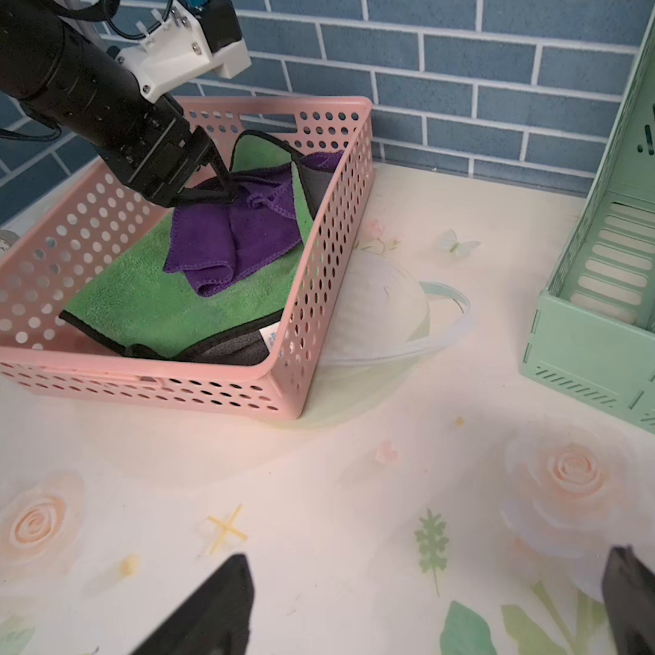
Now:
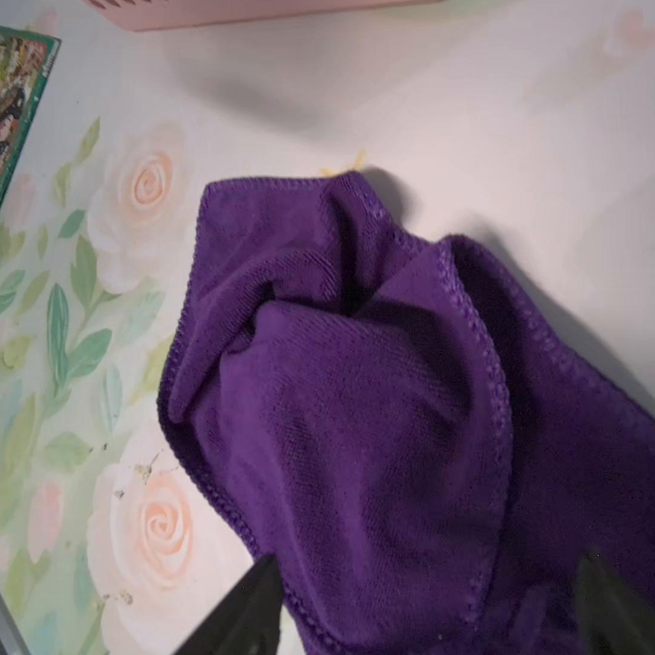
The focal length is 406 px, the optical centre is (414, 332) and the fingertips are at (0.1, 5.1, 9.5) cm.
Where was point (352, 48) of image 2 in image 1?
[232, 439]
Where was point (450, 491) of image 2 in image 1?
out of view
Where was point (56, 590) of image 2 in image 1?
out of view
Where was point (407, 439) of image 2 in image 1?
out of view
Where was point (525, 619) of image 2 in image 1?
out of view
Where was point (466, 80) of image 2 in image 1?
[305, 466]
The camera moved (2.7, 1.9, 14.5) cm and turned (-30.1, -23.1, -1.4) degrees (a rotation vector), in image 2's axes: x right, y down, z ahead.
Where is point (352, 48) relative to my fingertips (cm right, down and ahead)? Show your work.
Match in image 1: (232, 439)
Lens distortion: small, but non-square pixels can throw off triangulation
Depth ≈ 18.6 cm
Right of the camera ≈ -2.9 cm
Down from the camera ≈ -12.2 cm
From the fingertips = (right, down, depth) - fingertips = (-2.9, -12.2, 18.6) - (0.1, 5.1, 9.5) = (-3.0, -17.3, 9.1) cm
Between the fingers? no
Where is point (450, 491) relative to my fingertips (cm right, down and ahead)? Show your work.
Match in image 1: out of view, so can't triangulate
Depth ≈ 12.3 cm
Right of the camera ≈ 1.1 cm
Down from the camera ≈ 4.5 cm
From the fingertips = (right, down, depth) - fingertips = (1.1, 4.5, 12.3) - (0.1, 5.1, 9.5) = (1.0, -0.6, 2.8) cm
Between the fingers? no
